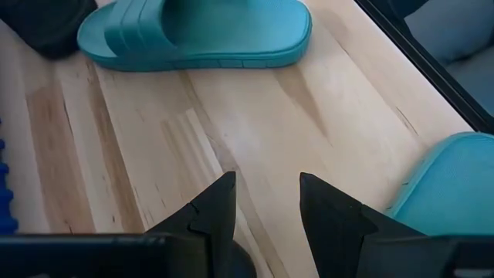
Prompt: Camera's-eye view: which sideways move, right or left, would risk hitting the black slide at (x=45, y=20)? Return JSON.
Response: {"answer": "left"}

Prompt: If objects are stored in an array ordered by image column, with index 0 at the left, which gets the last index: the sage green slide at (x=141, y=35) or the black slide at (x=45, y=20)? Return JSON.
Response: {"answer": "the sage green slide"}

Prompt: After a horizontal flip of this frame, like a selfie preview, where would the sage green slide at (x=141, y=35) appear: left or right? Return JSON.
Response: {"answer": "right"}

